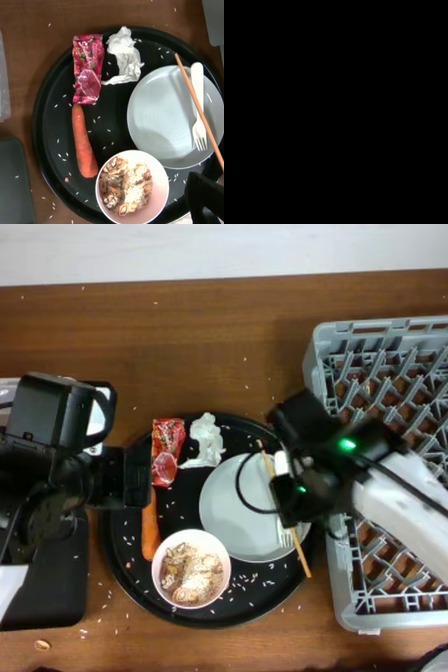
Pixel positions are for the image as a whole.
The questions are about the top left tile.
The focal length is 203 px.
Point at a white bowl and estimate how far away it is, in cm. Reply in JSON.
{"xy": [159, 187], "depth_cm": 34.3}
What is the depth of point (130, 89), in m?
0.378
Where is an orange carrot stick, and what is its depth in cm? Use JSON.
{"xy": [84, 140], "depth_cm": 34.3}
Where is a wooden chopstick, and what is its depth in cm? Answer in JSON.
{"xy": [201, 112], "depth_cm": 36.1}
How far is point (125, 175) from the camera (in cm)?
34.1
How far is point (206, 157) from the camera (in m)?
0.365
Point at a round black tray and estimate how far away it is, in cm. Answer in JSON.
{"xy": [48, 125], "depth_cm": 36.0}
